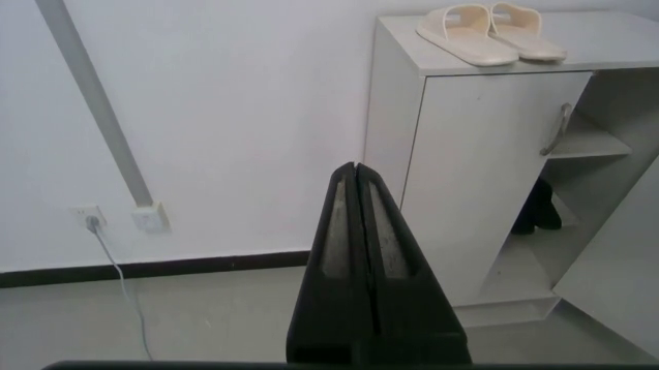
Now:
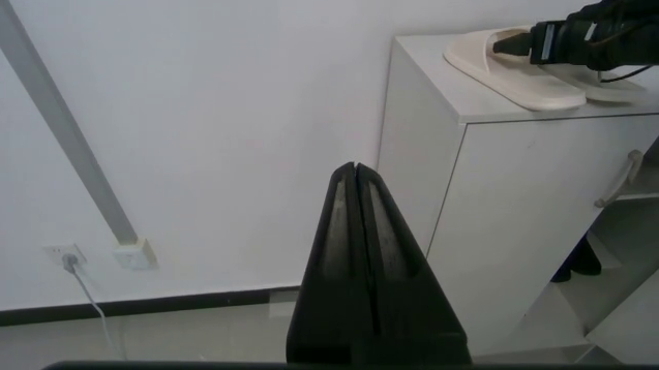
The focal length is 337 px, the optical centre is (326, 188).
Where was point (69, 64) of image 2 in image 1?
[103, 40]
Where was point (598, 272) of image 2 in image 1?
[558, 227]
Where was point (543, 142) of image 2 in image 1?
[489, 93]
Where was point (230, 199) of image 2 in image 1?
[236, 165]
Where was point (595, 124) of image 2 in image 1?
[529, 79]
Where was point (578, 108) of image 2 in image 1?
[514, 64]
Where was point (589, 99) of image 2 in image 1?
[522, 57]
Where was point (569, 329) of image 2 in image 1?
[538, 283]
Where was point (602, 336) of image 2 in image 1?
[565, 287]
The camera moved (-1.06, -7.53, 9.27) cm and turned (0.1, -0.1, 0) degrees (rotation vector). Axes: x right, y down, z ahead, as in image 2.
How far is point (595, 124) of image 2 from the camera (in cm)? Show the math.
Same point in image 1: (529, 79)
Lens distortion: small
Corrected for the turn = (529, 79) rotated by (-0.1, 0.1, 0) degrees = (530, 80)
Shift in x = 530 - 595 = -65 px
Pixels from centre = 530 - 326 = 204 px
Depth = (focal length * move right - pixels from centre * move ahead) / shift = (337 * (-1.06) - 204 * 9.27) / (-65) = (-357.22 - 1891.08) / (-65) = -2248.3 / (-65) = 34.6 cm
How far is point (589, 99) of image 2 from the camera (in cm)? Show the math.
Same point in image 1: (522, 57)
Lens distortion: small
Corrected for the turn = (522, 57) rotated by (-0.1, 0.1, 0) degrees = (523, 58)
Shift in x = 523 - 589 = -66 px
Pixels from centre = 523 - 326 = 197 px
Depth = (focal length * move right - pixels from centre * move ahead) / shift = (337 * (-1.06) - 197 * 9.27) / (-66) = (-357.22 - 1826.19) / (-66) = -2183.41 / (-66) = 33.1 cm
